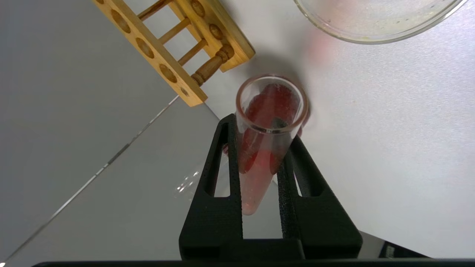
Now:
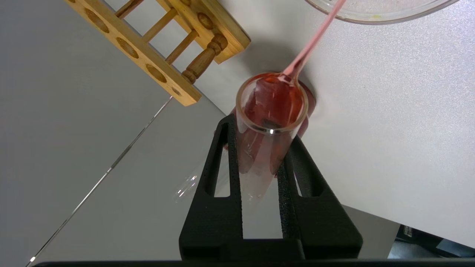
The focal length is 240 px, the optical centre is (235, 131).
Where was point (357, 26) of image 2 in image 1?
[350, 47]
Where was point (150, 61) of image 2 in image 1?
[165, 61]
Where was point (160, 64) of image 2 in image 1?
[173, 65]
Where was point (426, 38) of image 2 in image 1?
[406, 61]
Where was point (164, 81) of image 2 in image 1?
[175, 81]
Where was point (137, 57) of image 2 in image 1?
[152, 57]
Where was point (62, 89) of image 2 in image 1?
[70, 84]
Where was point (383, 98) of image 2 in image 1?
[370, 113]
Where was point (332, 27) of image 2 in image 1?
[329, 45]
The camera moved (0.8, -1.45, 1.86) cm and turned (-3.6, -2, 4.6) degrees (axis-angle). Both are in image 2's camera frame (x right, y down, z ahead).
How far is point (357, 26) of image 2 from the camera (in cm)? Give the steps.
Same point in image 1: (350, 47)
Lens distortion: small
Corrected for the turn = (350, 47) rotated by (3.6, 2, -4.6) degrees = (356, 18)
Shift in y = 18 - 26 = -8 px, too small to triangulate
Estimated depth ≈ 16.3 cm
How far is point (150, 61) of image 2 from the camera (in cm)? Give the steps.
Same point in image 1: (165, 61)
Lens distortion: small
Corrected for the turn = (165, 61) rotated by (3.6, 2, -4.6) degrees = (167, 51)
Shift in x = 167 - 150 = 17 px
Pixels from centre = 167 - 235 = -68 px
Depth = (focal length · move right - pixels from centre · move ahead) / shift = (240 · 0.8 - (-68) · 1.86) / 17 = (192 - (-126.48)) / 17 = 318.48 / 17 = 18.7 cm
